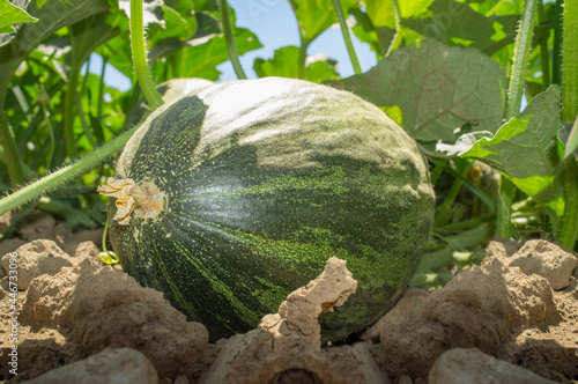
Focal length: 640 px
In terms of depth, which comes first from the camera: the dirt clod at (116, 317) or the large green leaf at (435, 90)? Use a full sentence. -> In the depth comparison of the dirt clod at (116, 317) and the large green leaf at (435, 90), the closer one is the dirt clod.
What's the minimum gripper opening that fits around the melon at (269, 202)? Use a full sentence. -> Edge to edge, the melon at (269, 202) spans 17.8 centimetres.
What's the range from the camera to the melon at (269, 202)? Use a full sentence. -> In camera coordinates, the melon at (269, 202) has a depth of 47.5 centimetres.
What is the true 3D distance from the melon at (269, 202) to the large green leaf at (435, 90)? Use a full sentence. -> Measured in 3D, the distance from the melon at (269, 202) to the large green leaf at (435, 90) is 27.5 centimetres.
